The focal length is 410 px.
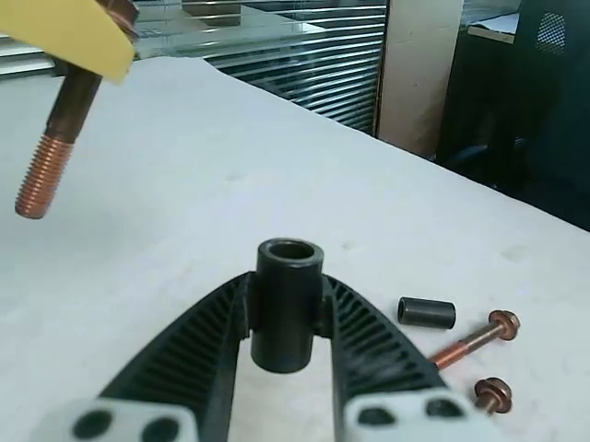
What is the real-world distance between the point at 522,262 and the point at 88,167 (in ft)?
1.370

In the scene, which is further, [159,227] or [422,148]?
[422,148]

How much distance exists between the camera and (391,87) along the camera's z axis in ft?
3.782

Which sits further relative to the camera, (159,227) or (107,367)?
(159,227)

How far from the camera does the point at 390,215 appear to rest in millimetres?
397

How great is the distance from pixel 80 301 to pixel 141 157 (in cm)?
21.3

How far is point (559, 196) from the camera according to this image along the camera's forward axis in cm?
43.8

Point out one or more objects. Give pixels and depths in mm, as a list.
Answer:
- smooth black sleeve (284, 308): 110 mm

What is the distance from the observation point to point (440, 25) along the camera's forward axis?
1.192 m

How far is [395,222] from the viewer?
38.9 centimetres

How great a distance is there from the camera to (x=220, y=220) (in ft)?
1.203

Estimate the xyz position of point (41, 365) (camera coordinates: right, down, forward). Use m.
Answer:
(-0.147, 0.081, 0.235)

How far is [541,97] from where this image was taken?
493 mm

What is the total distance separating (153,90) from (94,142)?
0.622 feet

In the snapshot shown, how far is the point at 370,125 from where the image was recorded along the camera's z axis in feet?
3.989

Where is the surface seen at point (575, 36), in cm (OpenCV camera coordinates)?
(27.8, -18.9, 42.3)

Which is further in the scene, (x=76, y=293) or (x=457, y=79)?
(x=457, y=79)

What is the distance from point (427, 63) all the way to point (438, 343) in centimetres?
113.1
